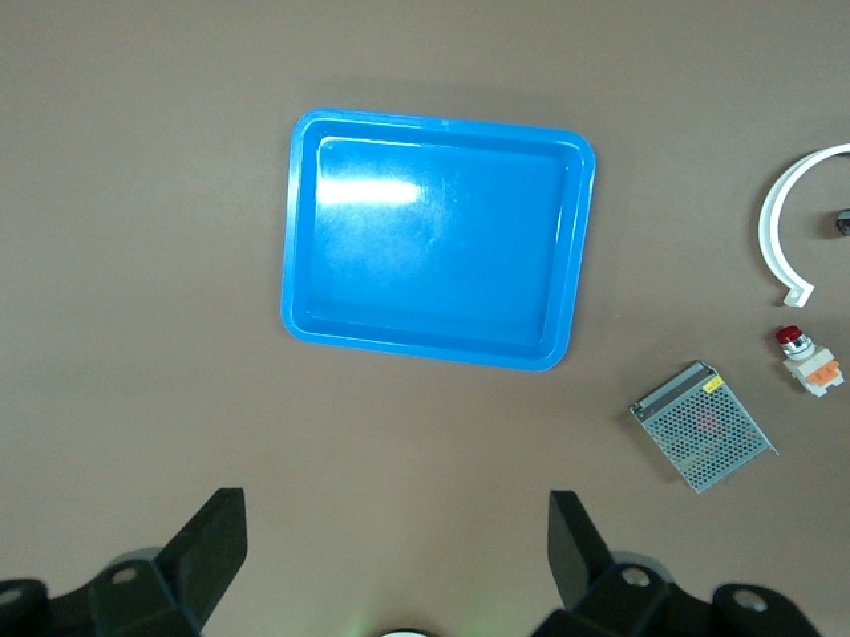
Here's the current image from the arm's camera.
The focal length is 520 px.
Q: When the white C-shaped clip is dragged toward the photo's centre, which side of it leads, left or right?
A: left
Q: Pulling the white C-shaped clip to centre it in the picture: is the trailing edge its right or left side?
A: right
